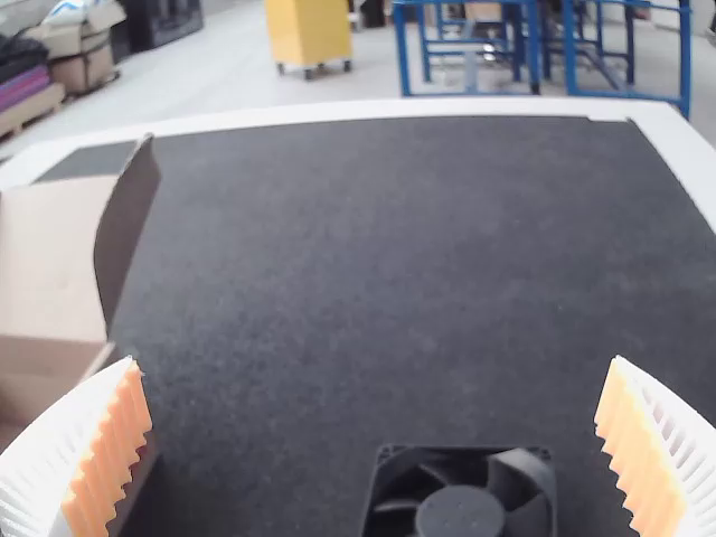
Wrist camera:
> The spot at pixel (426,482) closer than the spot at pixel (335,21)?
yep
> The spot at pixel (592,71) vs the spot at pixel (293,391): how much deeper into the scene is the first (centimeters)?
351.0 cm
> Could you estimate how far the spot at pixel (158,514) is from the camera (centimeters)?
31.9 cm
